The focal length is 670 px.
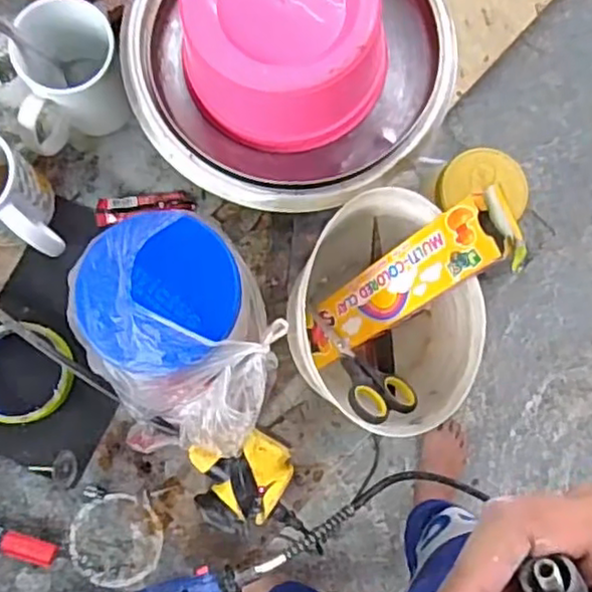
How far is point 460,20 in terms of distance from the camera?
142.6cm

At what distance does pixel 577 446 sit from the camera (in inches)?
52.77

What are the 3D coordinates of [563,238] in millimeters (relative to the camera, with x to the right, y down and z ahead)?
(574, -123, 1415)

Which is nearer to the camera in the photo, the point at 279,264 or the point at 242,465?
the point at 242,465

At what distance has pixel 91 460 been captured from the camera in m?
0.60

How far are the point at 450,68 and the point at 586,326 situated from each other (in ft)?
3.34

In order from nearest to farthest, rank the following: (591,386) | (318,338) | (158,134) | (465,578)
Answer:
(465,578) < (158,134) < (318,338) < (591,386)

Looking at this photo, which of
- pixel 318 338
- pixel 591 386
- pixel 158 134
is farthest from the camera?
pixel 591 386

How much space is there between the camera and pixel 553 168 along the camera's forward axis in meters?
1.43

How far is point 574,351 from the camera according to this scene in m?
1.38

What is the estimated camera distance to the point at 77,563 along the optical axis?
1.940 feet

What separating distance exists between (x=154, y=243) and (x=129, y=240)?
0.02m

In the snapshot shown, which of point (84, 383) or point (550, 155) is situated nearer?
point (84, 383)

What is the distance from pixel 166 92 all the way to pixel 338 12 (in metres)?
0.16

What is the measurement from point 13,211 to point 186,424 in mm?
218

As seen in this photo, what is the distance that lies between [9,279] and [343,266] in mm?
299

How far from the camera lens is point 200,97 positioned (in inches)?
21.49

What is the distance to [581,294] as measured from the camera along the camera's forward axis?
1395mm

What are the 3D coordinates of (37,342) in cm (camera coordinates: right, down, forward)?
(-22.1, 4.0, 59.2)

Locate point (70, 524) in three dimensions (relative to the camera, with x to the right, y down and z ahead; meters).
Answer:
(-0.195, 0.198, 0.595)

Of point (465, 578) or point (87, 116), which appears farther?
point (87, 116)

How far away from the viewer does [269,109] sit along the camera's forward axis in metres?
0.55

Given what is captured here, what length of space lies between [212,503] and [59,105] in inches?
14.14
